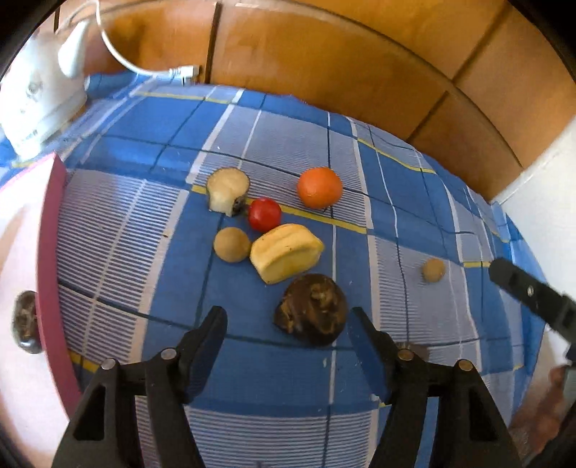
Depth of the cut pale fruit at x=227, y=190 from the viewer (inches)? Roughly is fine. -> 6
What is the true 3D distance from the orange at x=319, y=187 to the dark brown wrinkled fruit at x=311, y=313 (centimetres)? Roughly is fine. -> 10
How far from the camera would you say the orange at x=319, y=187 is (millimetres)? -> 169
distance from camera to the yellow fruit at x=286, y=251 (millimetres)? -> 141
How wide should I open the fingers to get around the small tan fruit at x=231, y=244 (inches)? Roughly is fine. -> 1
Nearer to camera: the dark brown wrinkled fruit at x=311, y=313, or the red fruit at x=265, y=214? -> dark brown wrinkled fruit
